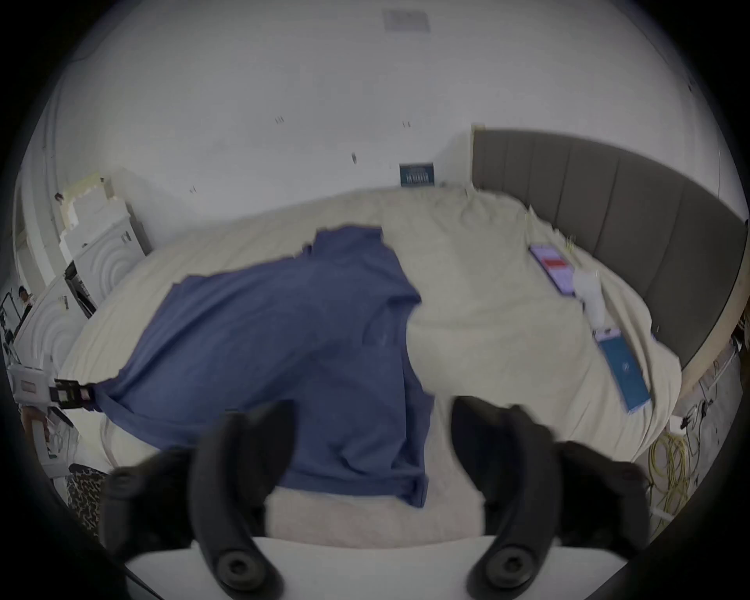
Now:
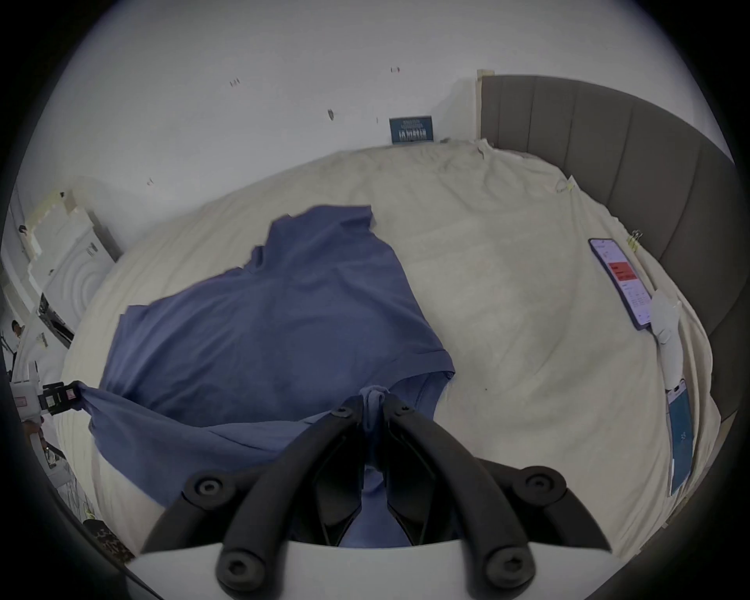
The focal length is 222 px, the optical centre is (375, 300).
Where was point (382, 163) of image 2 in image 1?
[391, 200]
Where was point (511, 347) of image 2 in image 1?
[456, 293]
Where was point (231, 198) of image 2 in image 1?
[269, 215]
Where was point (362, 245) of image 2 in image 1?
[375, 247]
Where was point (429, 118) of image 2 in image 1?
[431, 165]
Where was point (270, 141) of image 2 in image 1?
[304, 174]
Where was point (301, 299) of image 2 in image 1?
[338, 270]
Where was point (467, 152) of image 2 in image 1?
[456, 193]
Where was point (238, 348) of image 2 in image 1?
[296, 292]
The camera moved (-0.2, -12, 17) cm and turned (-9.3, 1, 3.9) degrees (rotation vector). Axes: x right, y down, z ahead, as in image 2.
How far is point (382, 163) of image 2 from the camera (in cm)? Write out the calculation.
Same point in image 1: (391, 200)
Lens distortion: too large to triangulate
Depth ≈ 55.2 cm
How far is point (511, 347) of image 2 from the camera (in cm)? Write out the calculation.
Same point in image 1: (456, 293)
Lens distortion: too large to triangulate
Depth ≈ 17.8 cm
